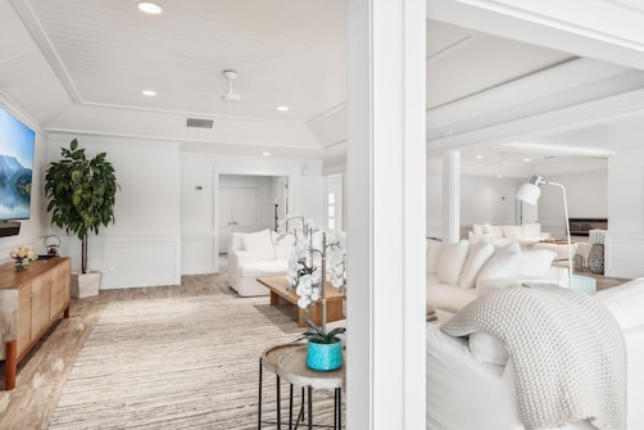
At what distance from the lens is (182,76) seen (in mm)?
4472

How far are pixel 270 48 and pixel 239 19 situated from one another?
0.58 m

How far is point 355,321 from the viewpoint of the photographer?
144 centimetres

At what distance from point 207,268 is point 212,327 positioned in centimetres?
369

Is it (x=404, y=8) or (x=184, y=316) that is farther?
(x=184, y=316)

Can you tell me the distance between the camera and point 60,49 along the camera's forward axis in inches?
145

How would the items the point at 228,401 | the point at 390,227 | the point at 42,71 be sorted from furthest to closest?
the point at 42,71 > the point at 228,401 > the point at 390,227

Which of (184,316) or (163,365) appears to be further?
(184,316)

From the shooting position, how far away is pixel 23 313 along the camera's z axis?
3.02m

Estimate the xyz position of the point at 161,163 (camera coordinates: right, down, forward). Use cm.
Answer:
(-256, -81, 683)

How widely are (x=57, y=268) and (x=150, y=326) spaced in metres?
1.04

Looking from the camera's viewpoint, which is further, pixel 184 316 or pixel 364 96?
pixel 184 316

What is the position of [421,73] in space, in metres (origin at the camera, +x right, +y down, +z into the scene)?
(0.33, -0.47, 1.43)

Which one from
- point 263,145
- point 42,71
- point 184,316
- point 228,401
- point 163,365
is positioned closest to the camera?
point 228,401

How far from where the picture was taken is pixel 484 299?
180 centimetres

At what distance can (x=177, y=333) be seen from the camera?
4.18 m

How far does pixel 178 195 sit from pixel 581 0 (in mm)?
6222

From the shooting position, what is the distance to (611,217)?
7930mm

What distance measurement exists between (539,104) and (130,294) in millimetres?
5627

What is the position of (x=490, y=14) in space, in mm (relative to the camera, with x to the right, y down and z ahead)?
(636, -754, 1630)

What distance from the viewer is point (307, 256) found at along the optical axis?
6.48ft

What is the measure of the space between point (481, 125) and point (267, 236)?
3.41 metres

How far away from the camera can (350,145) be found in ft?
4.87
